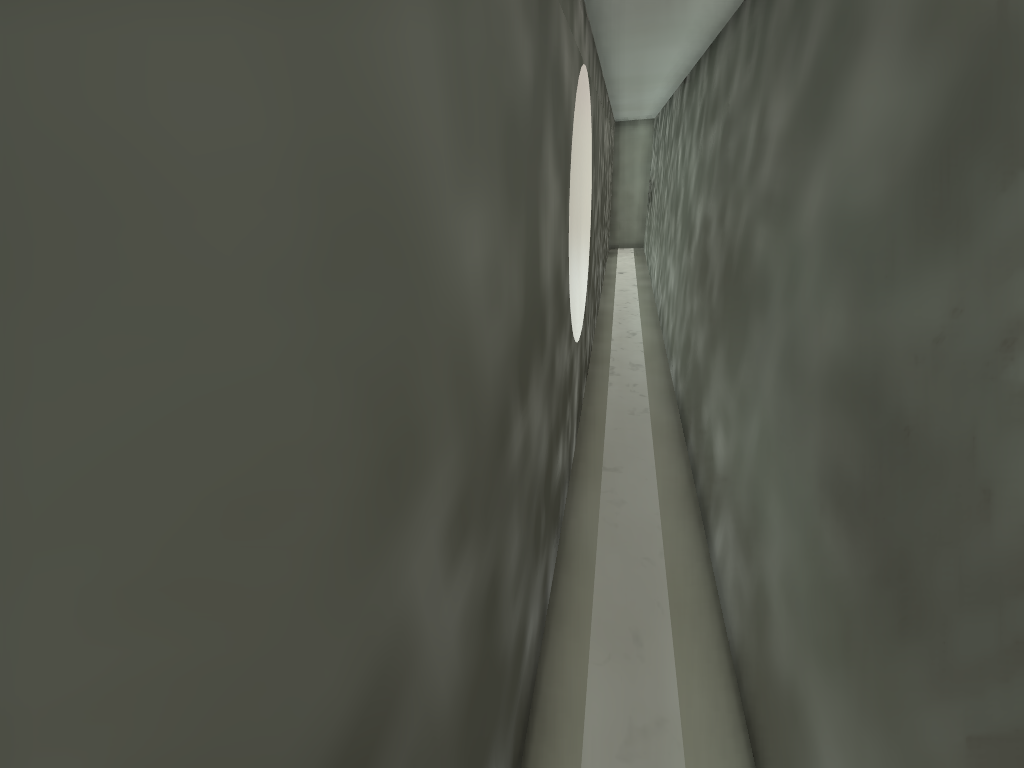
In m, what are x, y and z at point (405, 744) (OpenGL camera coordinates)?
(-0.028, -0.095, -0.110)

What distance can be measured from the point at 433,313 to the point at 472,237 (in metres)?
0.040

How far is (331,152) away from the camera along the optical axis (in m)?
0.069

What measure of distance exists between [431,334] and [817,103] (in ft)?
0.981

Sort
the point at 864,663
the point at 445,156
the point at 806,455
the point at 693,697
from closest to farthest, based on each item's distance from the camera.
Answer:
the point at 445,156, the point at 864,663, the point at 806,455, the point at 693,697

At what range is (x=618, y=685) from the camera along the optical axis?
342 mm

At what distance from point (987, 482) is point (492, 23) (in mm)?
218

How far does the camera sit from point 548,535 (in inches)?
14.89

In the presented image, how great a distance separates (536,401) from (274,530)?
0.724 ft

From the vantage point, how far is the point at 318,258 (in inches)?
2.67

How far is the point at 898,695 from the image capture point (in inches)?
6.27

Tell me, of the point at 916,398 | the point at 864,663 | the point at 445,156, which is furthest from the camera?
the point at 864,663

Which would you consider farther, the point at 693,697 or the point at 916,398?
the point at 693,697

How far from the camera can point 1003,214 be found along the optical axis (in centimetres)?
12.7

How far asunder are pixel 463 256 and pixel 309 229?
70mm

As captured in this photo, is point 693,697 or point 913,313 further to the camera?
point 693,697

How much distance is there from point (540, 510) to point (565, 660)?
14.9cm

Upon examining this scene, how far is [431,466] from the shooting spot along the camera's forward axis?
0.116 m

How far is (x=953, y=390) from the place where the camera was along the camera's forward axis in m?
0.142

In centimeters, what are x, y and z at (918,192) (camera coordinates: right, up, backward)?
(15.9, 7.5, -16.4)

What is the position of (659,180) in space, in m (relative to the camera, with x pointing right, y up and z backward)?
(0.470, 0.649, -1.336)

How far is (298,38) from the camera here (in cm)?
6.1

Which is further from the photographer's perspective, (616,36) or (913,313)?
(616,36)
